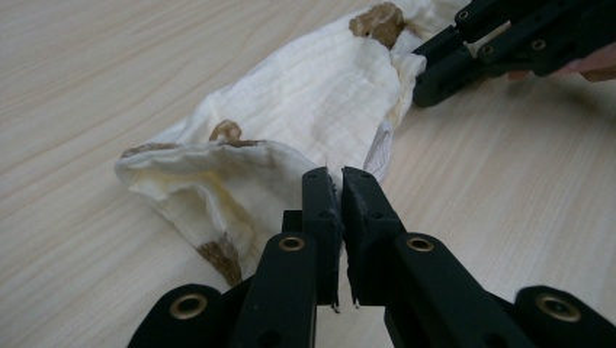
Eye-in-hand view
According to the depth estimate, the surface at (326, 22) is 24.7 centimetres from the camera.
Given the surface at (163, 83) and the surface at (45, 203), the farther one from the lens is the surface at (163, 83).
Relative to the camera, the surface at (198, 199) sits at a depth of 15.5 centimetres.
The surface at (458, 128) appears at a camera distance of 20.6 centimetres.
